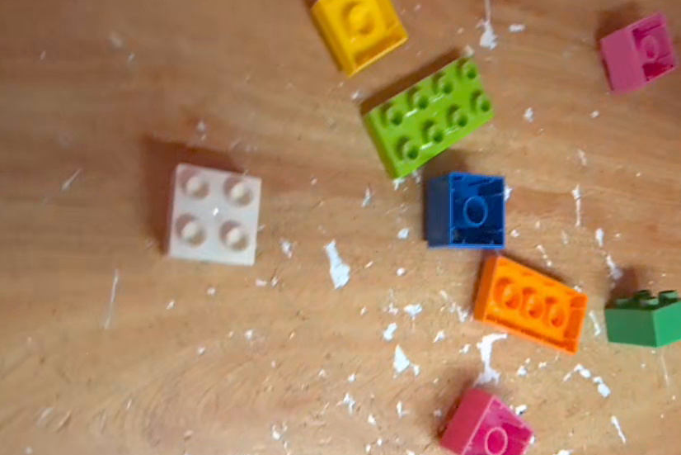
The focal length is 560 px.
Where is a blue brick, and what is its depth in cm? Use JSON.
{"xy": [462, 197], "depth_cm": 27.0}
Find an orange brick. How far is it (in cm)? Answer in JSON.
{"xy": [528, 304], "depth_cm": 28.3}
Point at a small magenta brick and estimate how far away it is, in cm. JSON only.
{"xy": [484, 434], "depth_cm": 25.9}
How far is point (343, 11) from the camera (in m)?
0.242
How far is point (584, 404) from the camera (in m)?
0.316
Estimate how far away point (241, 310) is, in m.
0.232
